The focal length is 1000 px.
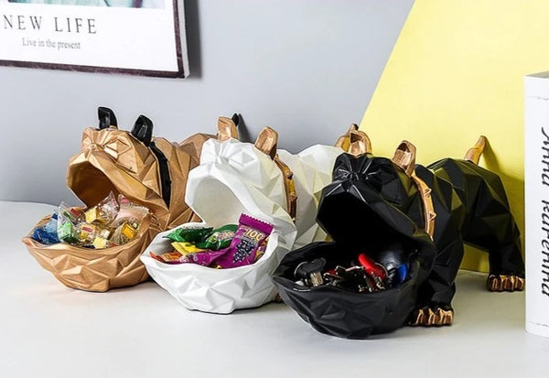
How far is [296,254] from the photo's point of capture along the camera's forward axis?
930mm

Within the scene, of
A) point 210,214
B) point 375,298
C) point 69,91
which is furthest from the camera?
point 69,91

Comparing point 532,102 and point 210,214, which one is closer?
point 532,102

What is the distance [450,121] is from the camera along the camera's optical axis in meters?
1.09

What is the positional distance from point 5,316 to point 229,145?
0.93 ft

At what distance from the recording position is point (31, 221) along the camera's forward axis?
1.33 meters

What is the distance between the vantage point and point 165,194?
108 centimetres

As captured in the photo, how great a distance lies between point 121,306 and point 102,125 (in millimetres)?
228

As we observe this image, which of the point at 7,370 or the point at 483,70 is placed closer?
the point at 7,370

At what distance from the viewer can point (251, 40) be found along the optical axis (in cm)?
120

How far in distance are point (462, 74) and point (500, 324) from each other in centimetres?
29

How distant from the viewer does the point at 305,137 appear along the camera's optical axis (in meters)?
1.20

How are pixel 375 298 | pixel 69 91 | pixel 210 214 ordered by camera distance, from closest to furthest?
1. pixel 375 298
2. pixel 210 214
3. pixel 69 91

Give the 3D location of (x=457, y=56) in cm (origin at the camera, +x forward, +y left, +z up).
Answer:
(107, -20, 14)

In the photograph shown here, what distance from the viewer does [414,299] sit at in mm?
911

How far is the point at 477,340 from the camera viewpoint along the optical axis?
884mm

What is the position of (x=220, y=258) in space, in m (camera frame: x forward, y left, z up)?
(0.98, 0.05, -0.07)

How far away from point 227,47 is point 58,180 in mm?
349

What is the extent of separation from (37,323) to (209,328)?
0.18 m

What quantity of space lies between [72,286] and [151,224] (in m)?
0.11

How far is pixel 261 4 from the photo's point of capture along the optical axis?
119 cm

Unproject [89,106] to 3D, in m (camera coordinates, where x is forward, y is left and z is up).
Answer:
(1.35, 0.25, 0.11)
